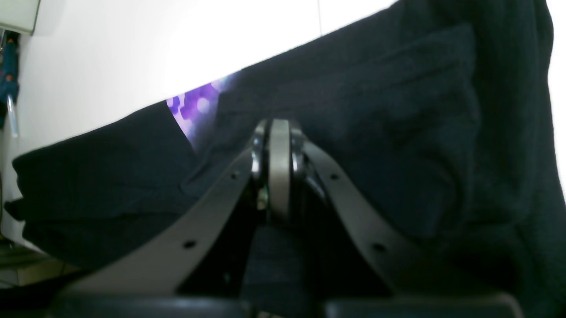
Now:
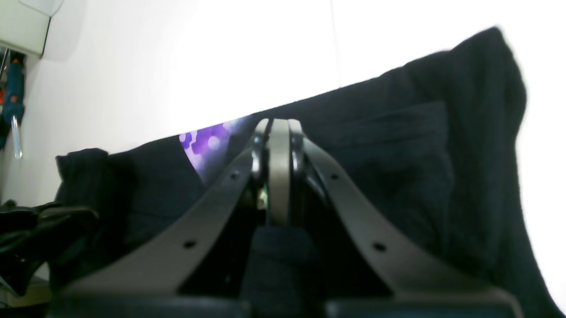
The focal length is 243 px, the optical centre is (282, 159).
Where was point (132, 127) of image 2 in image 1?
[118, 100]
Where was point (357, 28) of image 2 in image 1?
out of view
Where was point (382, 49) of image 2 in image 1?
out of view
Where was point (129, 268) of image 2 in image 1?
on the gripper
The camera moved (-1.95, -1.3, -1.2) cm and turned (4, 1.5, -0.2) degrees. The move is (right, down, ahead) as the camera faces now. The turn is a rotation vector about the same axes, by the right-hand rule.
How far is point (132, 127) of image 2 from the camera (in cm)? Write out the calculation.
Same point in image 1: (118, 100)
Lens distortion: small
Corrected for the turn = (118, 100) rotated by (-4, -1.5, 0.2) degrees = (111, 116)
Parallax in x = 111 - 132 = -21 px
Pixels from centre = 111 - 282 = -171 px
Depth = (focal length · move right - pixels from centre · move ahead) / parallax = (243 · (-1.95) - (-171) · (-1.2)) / (-21) = (-473.85 - 205.2) / (-21) = -679.05 / (-21) = 32.3 cm
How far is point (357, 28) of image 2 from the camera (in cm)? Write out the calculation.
Same point in image 1: out of view, so can't triangulate
Depth ≈ 19.6 cm
